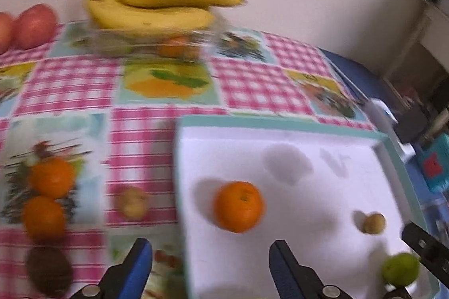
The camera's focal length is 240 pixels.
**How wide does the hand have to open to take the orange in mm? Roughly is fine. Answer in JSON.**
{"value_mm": 41}

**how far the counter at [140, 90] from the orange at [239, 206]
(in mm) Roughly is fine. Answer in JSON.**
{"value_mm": 173}

